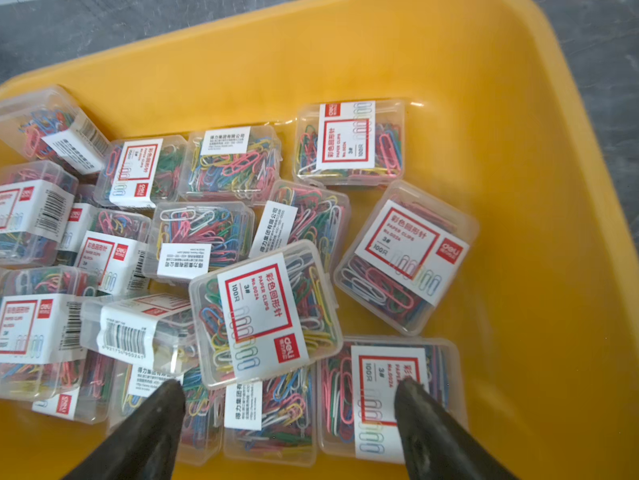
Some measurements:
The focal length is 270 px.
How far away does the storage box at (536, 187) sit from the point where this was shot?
That's 127 millimetres.
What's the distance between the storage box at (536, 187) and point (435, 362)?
~85 millimetres
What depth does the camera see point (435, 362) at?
It's about 137 millimetres away.
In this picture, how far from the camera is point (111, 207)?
It's roughly 192 millimetres from the lens.
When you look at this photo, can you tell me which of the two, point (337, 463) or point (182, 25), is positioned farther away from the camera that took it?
Point (182, 25) is farther.
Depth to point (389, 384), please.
136 millimetres, roughly.
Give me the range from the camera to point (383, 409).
The depth is 134 millimetres.
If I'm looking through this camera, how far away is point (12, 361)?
It's 133 millimetres away.
